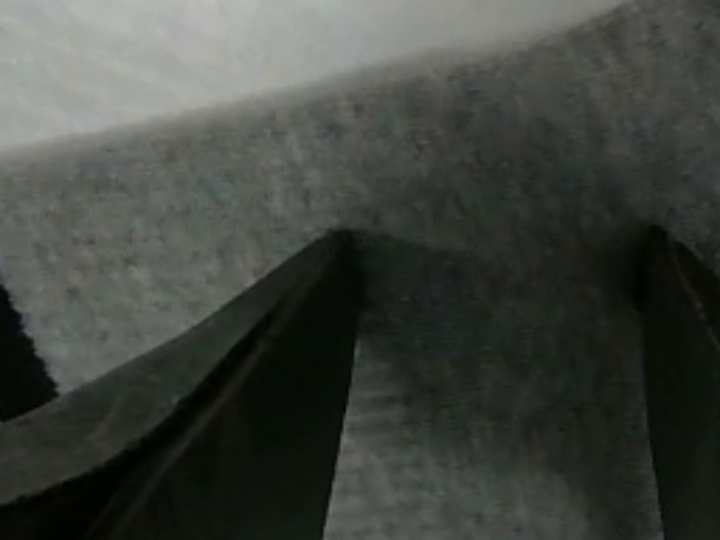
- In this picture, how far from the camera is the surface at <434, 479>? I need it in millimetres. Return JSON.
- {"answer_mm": 170}
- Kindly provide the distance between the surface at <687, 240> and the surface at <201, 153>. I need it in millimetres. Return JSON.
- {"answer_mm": 65}
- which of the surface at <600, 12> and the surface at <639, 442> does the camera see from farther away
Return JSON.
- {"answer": "surface at <639, 442>"}
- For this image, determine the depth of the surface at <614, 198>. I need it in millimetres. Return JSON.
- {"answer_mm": 142}
